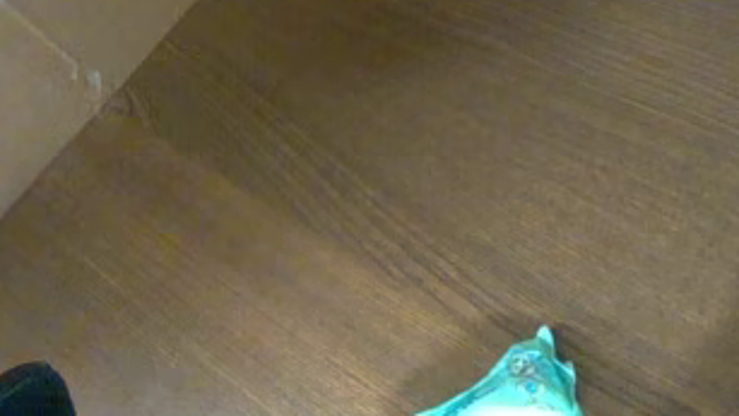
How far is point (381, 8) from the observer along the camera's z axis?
58.6cm

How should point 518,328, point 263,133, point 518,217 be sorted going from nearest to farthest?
point 518,328, point 518,217, point 263,133

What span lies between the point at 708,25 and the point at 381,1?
0.243 metres

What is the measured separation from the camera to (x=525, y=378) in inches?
15.27

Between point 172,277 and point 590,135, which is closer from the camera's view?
point 590,135

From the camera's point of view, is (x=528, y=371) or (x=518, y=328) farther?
(x=518, y=328)

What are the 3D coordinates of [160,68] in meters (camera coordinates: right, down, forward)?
(-0.162, -0.112, 0.646)

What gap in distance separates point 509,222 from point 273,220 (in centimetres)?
16.1

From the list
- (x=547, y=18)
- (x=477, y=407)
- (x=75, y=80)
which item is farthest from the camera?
(x=75, y=80)

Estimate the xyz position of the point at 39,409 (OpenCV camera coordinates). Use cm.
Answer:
(-3.5, 2.2, 9.5)

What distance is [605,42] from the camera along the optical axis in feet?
1.632

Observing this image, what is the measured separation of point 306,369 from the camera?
1.583ft

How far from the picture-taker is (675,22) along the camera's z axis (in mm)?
483

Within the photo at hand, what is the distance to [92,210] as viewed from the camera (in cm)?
60.5

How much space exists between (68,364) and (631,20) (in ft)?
1.413

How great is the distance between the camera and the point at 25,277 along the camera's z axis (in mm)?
601

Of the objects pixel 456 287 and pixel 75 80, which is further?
pixel 75 80

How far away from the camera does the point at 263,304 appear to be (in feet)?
1.688

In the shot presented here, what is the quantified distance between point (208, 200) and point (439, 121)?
0.558ft

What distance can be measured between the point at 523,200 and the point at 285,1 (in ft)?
0.903

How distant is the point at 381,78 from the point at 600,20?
0.521ft

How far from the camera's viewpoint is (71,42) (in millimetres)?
601

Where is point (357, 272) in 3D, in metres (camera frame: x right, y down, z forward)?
(-0.005, 0.039, 0.497)
